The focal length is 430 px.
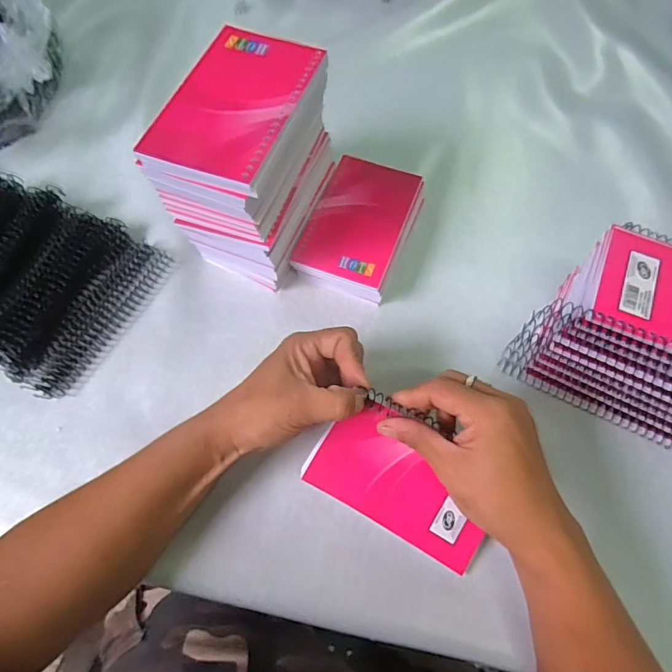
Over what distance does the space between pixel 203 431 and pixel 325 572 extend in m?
0.132

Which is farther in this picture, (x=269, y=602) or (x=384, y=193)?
(x=384, y=193)

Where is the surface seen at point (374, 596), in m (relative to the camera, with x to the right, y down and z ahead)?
(0.026, 0.178, 0.297)

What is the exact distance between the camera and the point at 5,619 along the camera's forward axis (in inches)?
9.36

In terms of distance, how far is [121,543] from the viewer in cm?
26.5

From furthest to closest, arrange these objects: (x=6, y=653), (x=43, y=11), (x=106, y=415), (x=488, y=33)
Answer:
(x=488, y=33) → (x=43, y=11) → (x=106, y=415) → (x=6, y=653)

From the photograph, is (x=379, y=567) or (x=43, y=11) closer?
(x=379, y=567)

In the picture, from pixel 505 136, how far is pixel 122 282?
0.425m

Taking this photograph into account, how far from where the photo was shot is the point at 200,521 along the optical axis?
313 millimetres

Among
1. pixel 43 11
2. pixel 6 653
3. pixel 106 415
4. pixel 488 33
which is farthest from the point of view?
pixel 488 33

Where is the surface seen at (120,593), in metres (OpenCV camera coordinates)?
(-0.140, 0.167, 0.281)

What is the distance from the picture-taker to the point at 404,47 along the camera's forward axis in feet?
1.709

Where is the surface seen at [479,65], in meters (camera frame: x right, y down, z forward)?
(0.167, -0.314, 0.503)

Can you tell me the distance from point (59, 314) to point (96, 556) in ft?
0.680

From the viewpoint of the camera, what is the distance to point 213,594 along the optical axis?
0.298 meters

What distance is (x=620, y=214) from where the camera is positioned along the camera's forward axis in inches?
16.64

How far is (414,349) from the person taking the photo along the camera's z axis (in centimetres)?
37.4

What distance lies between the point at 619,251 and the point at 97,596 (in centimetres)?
40.3

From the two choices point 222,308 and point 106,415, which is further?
point 222,308

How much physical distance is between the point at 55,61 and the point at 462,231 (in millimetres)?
487

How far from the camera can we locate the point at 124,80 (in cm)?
51.1

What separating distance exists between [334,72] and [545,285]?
0.338 metres

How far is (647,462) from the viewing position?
0.334 metres
